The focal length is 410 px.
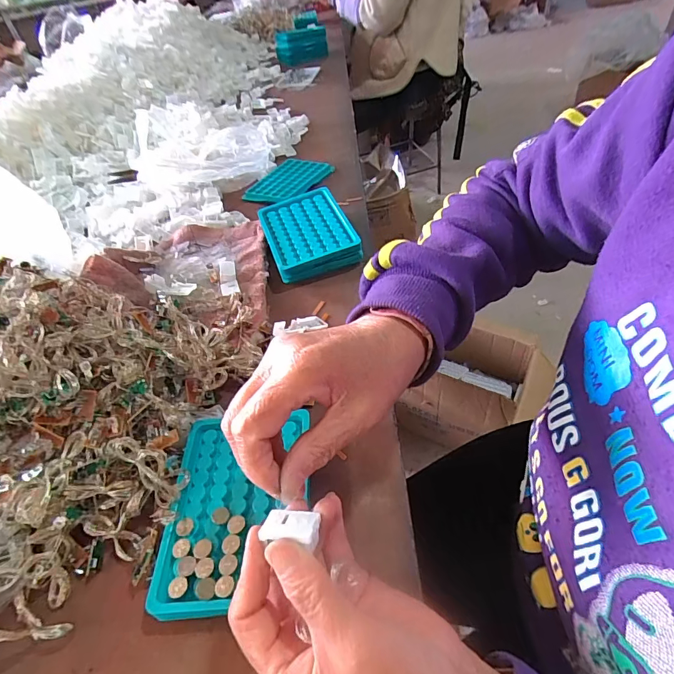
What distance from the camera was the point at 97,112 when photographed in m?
0.790

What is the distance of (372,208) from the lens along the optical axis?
1.398m

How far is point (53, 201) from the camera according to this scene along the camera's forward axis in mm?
662

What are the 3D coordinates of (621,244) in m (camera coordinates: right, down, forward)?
(0.156, -0.051, 0.225)

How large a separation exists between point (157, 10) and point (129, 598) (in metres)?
1.360

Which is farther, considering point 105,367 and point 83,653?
point 105,367

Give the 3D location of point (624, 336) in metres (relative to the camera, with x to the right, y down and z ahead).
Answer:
(0.149, 0.000, 0.214)

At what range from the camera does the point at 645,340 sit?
20.2 centimetres

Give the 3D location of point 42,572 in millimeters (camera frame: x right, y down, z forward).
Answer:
(-190, 152, 266)

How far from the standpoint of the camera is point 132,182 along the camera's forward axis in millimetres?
611

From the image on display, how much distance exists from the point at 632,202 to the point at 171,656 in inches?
14.18

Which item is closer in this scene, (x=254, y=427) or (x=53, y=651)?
(x=254, y=427)

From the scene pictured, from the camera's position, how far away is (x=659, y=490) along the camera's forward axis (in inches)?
7.09

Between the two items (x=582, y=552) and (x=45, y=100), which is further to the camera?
(x=45, y=100)

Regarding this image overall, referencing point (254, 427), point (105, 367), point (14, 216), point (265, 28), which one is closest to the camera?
point (254, 427)

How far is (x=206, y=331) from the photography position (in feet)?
1.179

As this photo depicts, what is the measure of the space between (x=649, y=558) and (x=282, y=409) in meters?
0.172

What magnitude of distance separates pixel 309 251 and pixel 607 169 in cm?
29.4

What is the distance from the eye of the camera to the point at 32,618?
0.258 m

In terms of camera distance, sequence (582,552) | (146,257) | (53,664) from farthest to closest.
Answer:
(146,257) > (53,664) > (582,552)

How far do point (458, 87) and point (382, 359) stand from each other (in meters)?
1.877

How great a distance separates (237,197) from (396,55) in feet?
3.967

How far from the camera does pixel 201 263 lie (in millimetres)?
490
